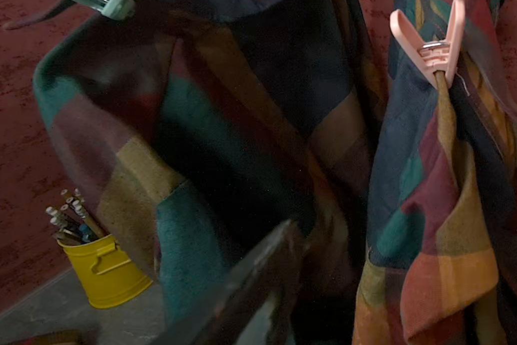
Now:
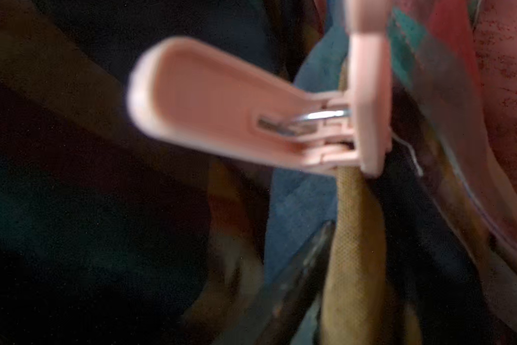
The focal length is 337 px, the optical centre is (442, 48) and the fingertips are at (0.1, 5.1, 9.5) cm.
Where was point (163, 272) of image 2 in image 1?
[295, 208]
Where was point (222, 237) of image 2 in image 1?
[321, 197]
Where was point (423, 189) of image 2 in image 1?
[469, 102]
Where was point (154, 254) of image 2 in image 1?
[290, 196]
